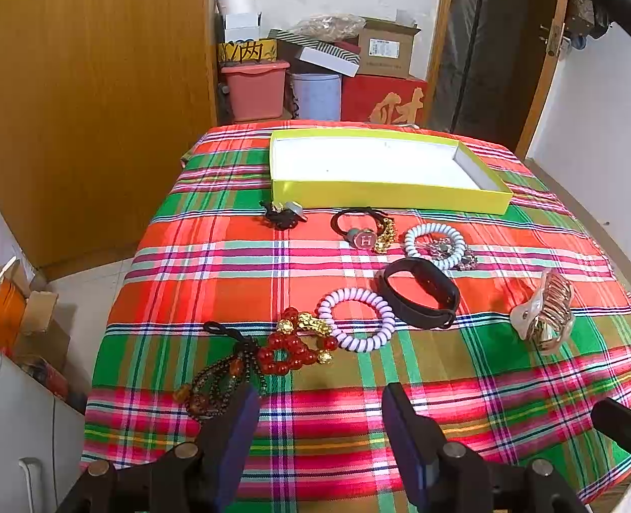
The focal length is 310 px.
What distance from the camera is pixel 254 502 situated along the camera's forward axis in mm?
123

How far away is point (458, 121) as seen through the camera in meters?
1.766

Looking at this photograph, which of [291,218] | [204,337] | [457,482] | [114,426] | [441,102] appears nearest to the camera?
[457,482]

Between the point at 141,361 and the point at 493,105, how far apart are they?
229.5 cm

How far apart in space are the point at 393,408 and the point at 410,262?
0.167 m

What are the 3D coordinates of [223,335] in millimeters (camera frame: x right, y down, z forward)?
(-63, 52, 199)

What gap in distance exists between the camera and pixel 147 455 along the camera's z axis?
0.444 ft

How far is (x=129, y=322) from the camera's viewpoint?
0.204m

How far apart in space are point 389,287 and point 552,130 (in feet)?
7.070

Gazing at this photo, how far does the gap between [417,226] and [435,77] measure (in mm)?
1416

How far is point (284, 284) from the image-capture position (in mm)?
237

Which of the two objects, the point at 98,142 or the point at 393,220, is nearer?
the point at 393,220

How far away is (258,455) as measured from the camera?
5.66 inches

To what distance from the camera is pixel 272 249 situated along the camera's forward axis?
265 millimetres

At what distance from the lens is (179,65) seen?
1.990 feet

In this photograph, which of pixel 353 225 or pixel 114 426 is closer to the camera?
pixel 114 426

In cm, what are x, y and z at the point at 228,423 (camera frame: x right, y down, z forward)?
(-2.7, 5.0, 8.2)

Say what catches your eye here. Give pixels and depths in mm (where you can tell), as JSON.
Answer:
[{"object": "black band", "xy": [420, 293]}, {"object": "dark bead string", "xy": [221, 383]}, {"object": "white coil tie", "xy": [435, 247]}, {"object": "lilac coil hair tie", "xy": [357, 325]}, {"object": "plaid tablecloth", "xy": [452, 386], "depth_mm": 177}, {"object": "red bead bracelet", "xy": [289, 348]}]
